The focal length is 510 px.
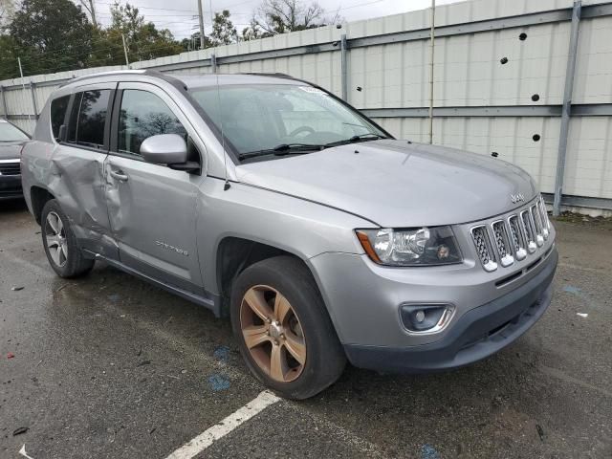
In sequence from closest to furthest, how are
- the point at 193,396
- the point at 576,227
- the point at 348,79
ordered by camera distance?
the point at 193,396, the point at 576,227, the point at 348,79

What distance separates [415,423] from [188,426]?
1178 mm

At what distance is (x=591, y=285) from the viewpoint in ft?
14.6

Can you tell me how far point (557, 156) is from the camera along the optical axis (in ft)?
21.3

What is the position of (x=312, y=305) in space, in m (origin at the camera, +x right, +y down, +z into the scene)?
(0.03, 0.37, 2.47)

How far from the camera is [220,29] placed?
49000mm

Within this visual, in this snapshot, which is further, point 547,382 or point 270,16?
point 270,16

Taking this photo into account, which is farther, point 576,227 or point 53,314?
point 576,227

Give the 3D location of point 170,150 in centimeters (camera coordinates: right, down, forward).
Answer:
(-77, -45, 289)

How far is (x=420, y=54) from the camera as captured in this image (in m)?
7.32

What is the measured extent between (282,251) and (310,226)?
1.19 feet

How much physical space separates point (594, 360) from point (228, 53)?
27.6 ft

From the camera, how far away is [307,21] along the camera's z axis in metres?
47.2

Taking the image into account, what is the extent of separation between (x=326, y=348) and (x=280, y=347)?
37cm

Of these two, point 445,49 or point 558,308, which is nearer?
point 558,308

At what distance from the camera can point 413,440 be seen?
2.50 metres

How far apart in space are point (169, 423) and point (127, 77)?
8.06ft

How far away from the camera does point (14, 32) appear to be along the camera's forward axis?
136 feet

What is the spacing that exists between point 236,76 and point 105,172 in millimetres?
1209

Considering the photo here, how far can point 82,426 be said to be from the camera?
105 inches

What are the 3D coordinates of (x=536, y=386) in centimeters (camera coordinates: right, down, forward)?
(133, 90, 291)

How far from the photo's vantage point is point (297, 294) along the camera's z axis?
2.50 m

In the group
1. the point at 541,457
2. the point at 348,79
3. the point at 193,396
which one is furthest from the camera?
the point at 348,79
